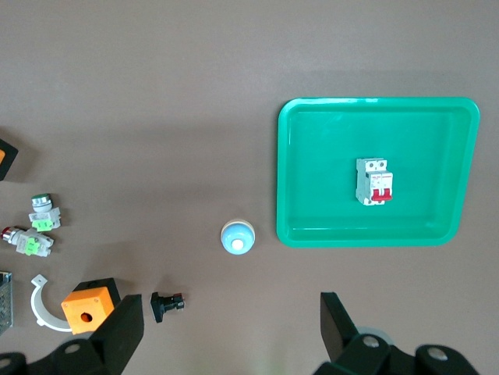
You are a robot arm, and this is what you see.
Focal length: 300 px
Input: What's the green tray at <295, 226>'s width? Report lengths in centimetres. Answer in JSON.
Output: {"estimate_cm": 33.0}
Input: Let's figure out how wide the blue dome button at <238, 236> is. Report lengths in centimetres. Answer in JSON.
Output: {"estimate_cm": 6.2}
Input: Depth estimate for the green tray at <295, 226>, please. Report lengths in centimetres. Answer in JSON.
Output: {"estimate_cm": 56.7}
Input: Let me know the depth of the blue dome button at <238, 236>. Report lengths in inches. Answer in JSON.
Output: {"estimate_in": 21.1}
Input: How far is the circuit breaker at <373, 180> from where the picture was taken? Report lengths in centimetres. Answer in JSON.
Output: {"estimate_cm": 47.9}
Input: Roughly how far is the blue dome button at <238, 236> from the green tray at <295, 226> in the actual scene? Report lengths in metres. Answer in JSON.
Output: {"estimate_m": 0.112}
